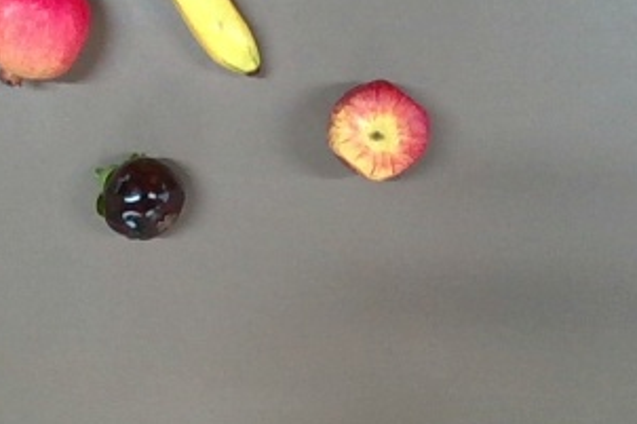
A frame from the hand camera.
Set the gripper width for the apple at pixel [380, 125]: how wide is it? 6.6 cm.
how far away is the pinkish-red round fruit at pixel [36, 9] from the camera in this shot 54.4 cm.
